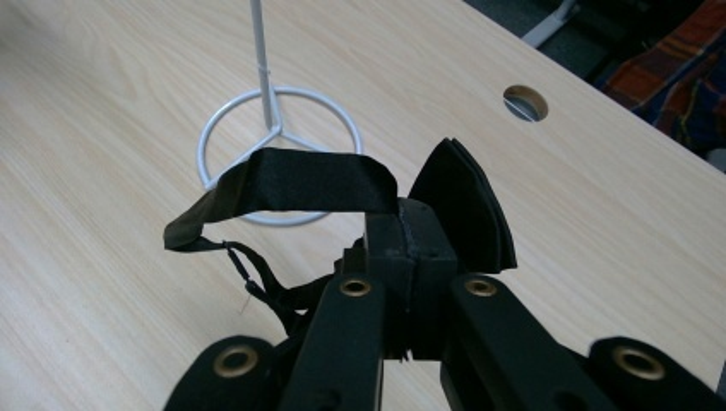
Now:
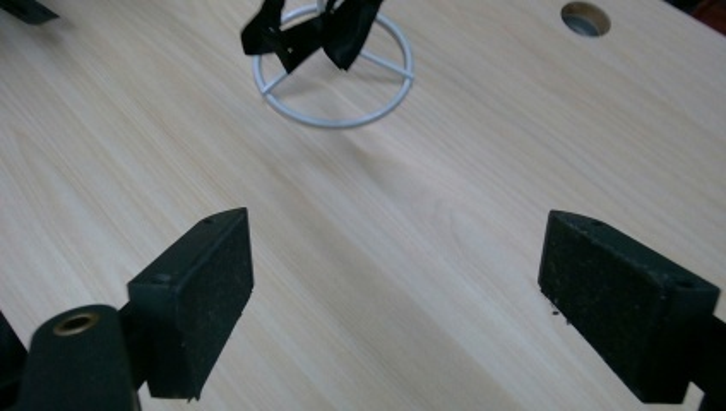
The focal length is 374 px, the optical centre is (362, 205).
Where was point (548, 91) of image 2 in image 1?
[494, 178]
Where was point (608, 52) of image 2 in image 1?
[547, 136]
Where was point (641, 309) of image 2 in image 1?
on the gripper
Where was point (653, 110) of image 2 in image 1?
[589, 195]
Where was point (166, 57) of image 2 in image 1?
[101, 146]
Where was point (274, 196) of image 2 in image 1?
[218, 305]
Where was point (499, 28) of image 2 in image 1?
[446, 112]
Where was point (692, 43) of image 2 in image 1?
[618, 128]
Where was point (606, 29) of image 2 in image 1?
[545, 114]
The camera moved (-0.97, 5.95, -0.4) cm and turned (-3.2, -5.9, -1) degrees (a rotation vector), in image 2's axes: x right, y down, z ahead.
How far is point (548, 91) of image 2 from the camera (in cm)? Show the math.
Match in image 1: (494, 178)
Lens distortion: small
Without the rotation = (494, 178) rotated by (3.2, 5.9, 1) degrees = (541, 158)
Disparity in y = 158 − 91 = 67 px
Pixels from centre = 158 − 205 = -47 px
Depth = (focal length × move down − pixels from centre × move ahead) / disparity = (374 × 5.95 − (-47) × (-0.4)) / 67 = (2225.3 − 18.8) / 67 = 2206.5 / 67 = 32.9 cm
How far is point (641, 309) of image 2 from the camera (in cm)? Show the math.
Match in image 1: it moves with the camera, so can't triangulate
Depth by eye ≈ 6.7 cm
